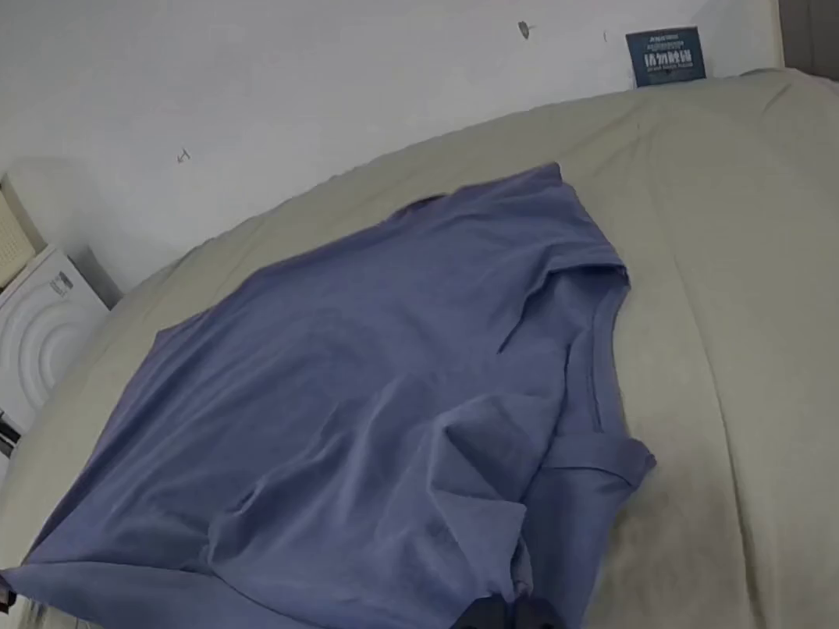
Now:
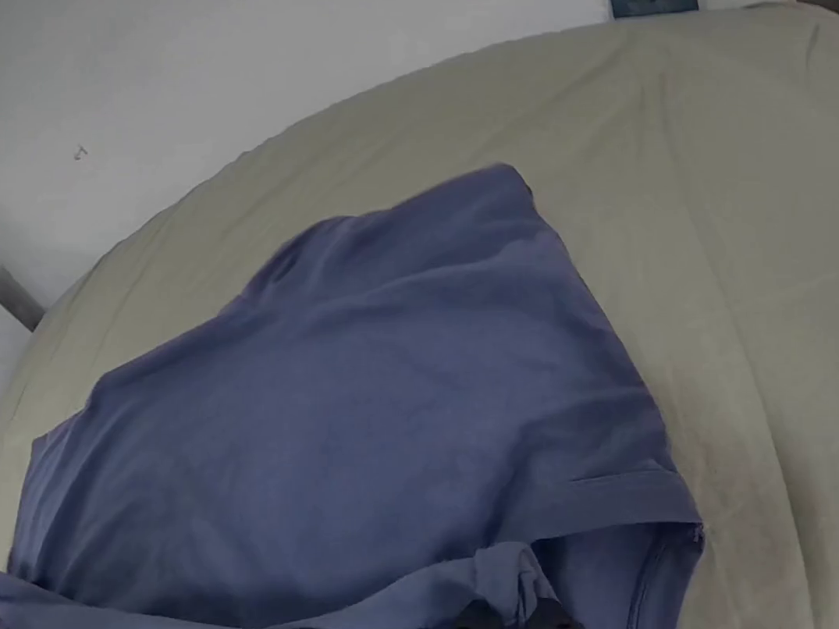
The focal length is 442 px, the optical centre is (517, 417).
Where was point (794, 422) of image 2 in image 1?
[690, 270]
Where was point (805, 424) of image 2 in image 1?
[696, 270]
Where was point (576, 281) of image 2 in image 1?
[578, 221]
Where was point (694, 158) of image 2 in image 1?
[659, 170]
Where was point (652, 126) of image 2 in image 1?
[638, 155]
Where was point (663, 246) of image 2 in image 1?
[630, 210]
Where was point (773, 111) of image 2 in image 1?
[721, 142]
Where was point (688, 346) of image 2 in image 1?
[636, 246]
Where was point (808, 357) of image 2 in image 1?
[703, 247]
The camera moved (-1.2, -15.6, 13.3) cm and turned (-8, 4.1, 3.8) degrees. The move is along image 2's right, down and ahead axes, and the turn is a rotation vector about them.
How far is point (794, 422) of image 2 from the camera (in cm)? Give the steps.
Match in image 1: (690, 270)
Lens distortion: too large to triangulate
Depth by eye ≈ 15.0 cm
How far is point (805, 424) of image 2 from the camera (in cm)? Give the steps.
Match in image 1: (696, 270)
Lens distortion: too large to triangulate
Depth by eye ≈ 14.8 cm
